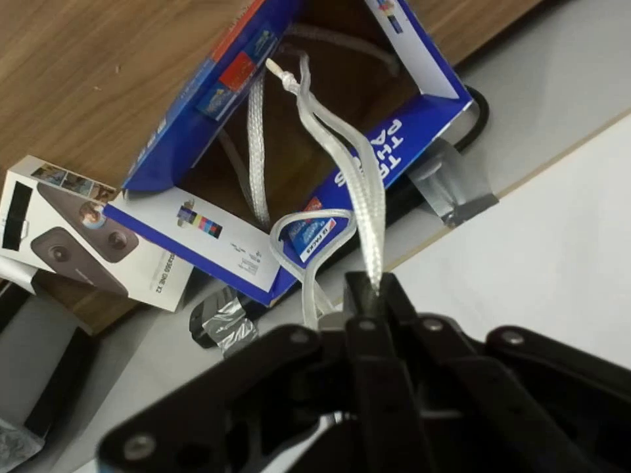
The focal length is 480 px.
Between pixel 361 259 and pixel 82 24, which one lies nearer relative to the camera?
pixel 361 259

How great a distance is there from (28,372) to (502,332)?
23.00 inches

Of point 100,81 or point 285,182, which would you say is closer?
point 100,81

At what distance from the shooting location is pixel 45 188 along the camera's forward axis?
0.53m

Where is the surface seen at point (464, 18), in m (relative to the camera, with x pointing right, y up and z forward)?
(0.170, 0.251, 0.567)

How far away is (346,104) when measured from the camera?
1.917ft

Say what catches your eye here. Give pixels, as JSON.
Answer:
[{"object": "white ropes", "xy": [369, 210]}]

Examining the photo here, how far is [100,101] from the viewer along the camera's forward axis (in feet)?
1.81

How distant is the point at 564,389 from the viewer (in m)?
0.11

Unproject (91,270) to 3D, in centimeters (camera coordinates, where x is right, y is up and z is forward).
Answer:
(-27.7, -4.2, 58.0)

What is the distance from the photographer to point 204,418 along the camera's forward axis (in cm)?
9.0

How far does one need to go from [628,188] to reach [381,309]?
272 mm

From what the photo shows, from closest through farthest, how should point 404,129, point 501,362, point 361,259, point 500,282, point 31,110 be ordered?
point 501,362, point 500,282, point 404,129, point 361,259, point 31,110

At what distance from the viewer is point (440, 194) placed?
43.9cm

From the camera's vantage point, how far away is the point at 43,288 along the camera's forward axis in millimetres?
643

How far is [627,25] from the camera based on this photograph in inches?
18.89

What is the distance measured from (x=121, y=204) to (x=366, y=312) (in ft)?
1.00

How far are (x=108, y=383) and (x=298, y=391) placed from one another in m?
0.57
